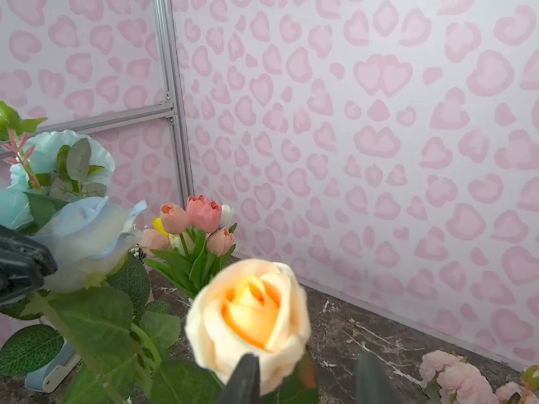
Sideways move to line up with the pink tulip near (203,210), please. (in centimetres) Just the number. Use signs: + is right.
=> -14.7
How far forward must the end effector still travel before its fingertips draw even with the pink tulip near (203,210) in centimetres? Just the number.
=> 35.3
